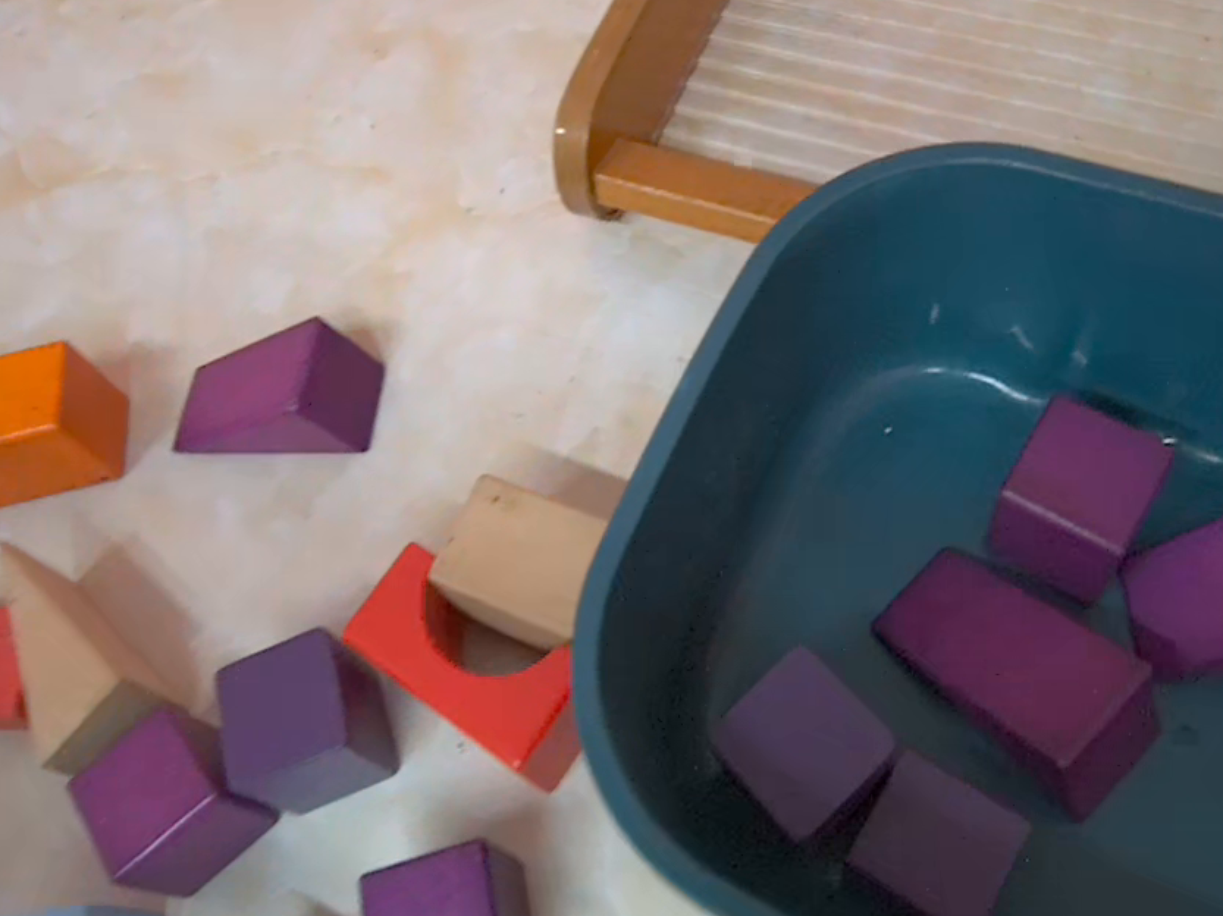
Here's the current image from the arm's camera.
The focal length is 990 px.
To correct an aim that landed on the plain wood block located at (526, 540) when the purple brick located at (1034, 675) was the target, which way in the image should it move, right or left? -> right
To centre the purple brick located at (1034, 675), which direction would be counterproductive to pan, right or left? -> left
